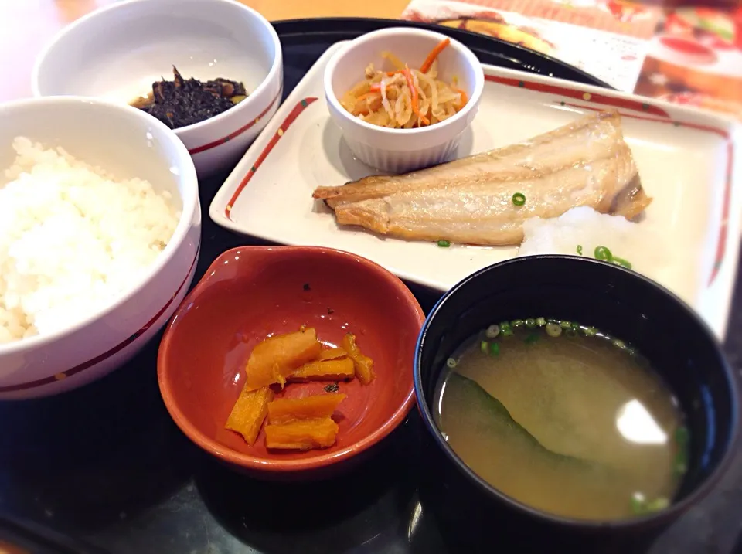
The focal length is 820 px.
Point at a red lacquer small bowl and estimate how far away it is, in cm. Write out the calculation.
Pixel: (283, 309)
Edges: (158, 369), (422, 323)
Span in the image = √((422 − 158)² + (369 − 323)²) = 268 px
True span ≈ 10.4 cm
Depth = focal length × true span ÷ span in the image = 820 × 10.4 ÷ 268 = 31.8 cm
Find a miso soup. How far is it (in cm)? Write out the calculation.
Pixel: (564, 419)
Edges: (446, 368), (682, 470)
Span in the image = √((682 − 446)² + (470 − 368)²) = 257 px
True span ≈ 8.4 cm
Depth = focal length × true span ÷ span in the image = 820 × 8.4 ÷ 257 = 26.8 cm
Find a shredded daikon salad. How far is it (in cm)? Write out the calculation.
Pixel: (405, 94)
Edges: (340, 102), (464, 91)
Span in the image = √((464 − 340)² + (102 − 91)²) = 124 px
True span ≈ 5.9 cm
Depth = focal length × true span ÷ span in the image = 820 × 5.9 ÷ 124 = 39.0 cm
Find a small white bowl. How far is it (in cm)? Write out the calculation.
Pixel: (402, 140)
Edges: (325, 95), (479, 100)
Span in the image = √((479 − 325)² + (100 − 95)²) = 154 px
True span ≈ 7.4 cm
Depth = focal length × true span ÷ span in the image = 820 × 7.4 ÷ 154 = 39.4 cm
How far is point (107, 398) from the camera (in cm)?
31.4
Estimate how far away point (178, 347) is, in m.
0.303
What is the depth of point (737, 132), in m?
0.367
